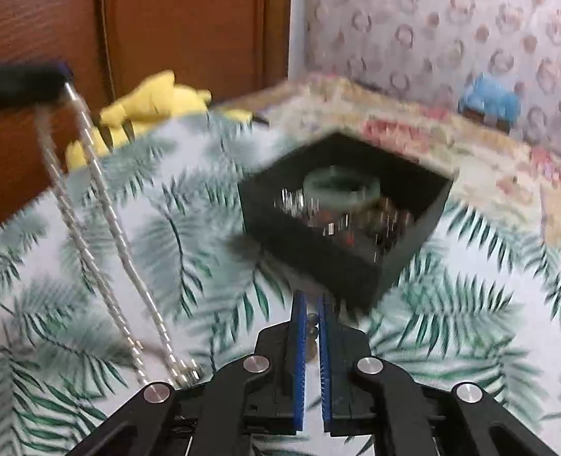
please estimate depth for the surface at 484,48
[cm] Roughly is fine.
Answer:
139 cm
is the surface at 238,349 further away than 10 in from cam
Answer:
no
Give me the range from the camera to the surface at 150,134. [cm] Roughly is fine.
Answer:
44 cm
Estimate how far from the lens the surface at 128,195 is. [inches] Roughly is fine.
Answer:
13 in
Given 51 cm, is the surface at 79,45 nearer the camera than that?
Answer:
no
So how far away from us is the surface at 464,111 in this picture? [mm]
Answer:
1526 mm
